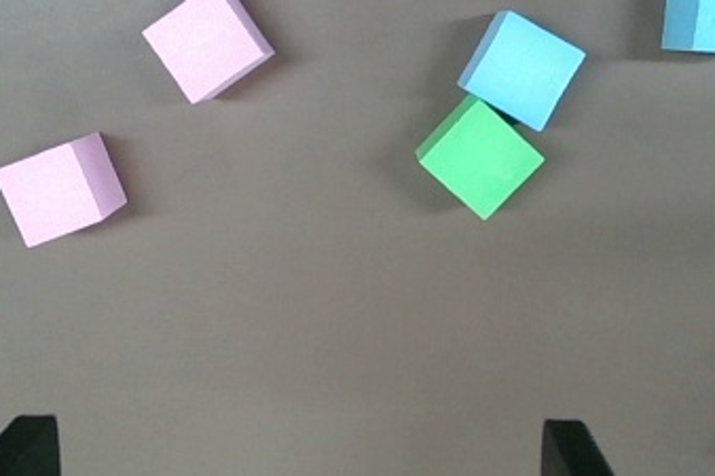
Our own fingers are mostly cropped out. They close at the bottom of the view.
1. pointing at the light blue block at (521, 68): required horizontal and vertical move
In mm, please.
right by 123 mm; up by 87 mm
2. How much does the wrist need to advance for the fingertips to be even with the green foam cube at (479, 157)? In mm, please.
approx. 400 mm
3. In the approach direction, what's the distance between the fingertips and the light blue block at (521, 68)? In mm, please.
approx. 395 mm
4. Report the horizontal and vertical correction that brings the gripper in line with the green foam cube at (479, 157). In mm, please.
right by 97 mm; up by 27 mm
